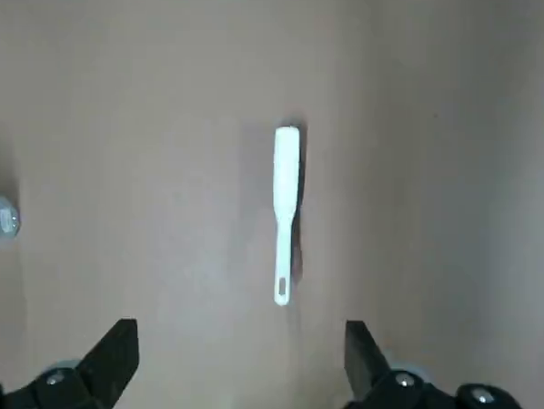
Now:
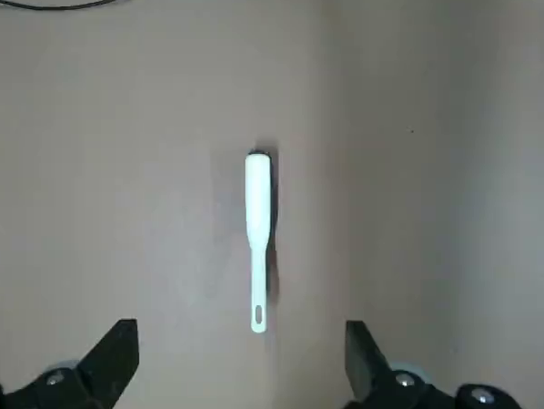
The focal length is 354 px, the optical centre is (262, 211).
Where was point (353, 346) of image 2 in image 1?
on the gripper
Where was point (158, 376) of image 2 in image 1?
[178, 347]
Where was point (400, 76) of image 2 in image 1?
[433, 54]
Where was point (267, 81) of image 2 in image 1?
[299, 57]
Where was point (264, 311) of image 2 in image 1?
[288, 284]
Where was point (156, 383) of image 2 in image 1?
[175, 354]
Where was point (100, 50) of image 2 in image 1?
[137, 23]
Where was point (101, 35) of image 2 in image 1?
[138, 9]
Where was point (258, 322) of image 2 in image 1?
[281, 294]
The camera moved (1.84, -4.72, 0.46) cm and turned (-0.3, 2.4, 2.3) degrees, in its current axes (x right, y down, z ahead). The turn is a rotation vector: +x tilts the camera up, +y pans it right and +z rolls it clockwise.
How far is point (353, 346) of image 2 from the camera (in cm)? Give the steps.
Match in image 1: it moves with the camera, so can't triangulate
Depth ≈ 12.7 cm
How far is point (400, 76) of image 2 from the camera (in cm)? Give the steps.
Match in image 1: (433, 54)
Lens distortion: small
Without the rotation = (433, 54) rotated by (0.3, -2.4, -2.3) degrees = (409, 48)
Shift in y = 48 - 76 = -28 px
Pixels from centre = 48 - 211 = -163 px
Depth = (focal length * move down - pixels from centre * move ahead) / shift = (354 * (-4.72) - (-163) * 0.46) / (-28) = (-1670.88 - (-74.98)) / (-28) = -1595.9 / (-28) = 57.0 cm
